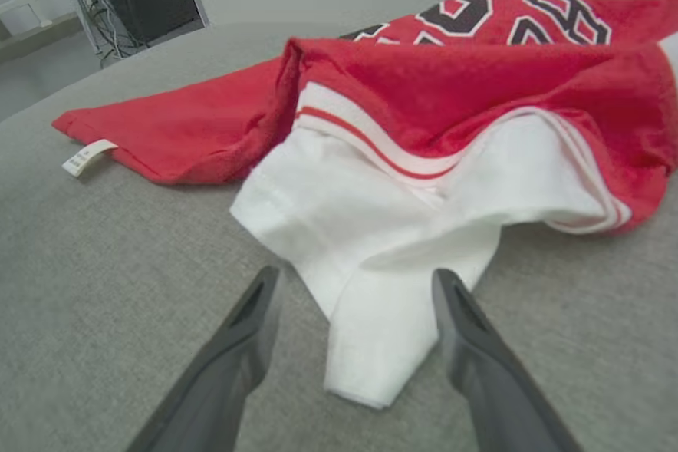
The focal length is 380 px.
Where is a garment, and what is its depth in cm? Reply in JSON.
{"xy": [389, 133], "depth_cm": 15.4}
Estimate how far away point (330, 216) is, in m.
0.133
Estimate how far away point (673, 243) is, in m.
0.129
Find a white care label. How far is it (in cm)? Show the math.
Position in the image: (75, 164)
Edges: (68, 171), (109, 140)
Span in the image = sqrt((109 - 68)**2 + (171 - 140)**2) = 51 px
Real span ~ 2.9 cm
Distance from the camera = focal length * real span / span in the image = 380 * 2.9 / 51 = 21.6 cm
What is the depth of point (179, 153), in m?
0.205
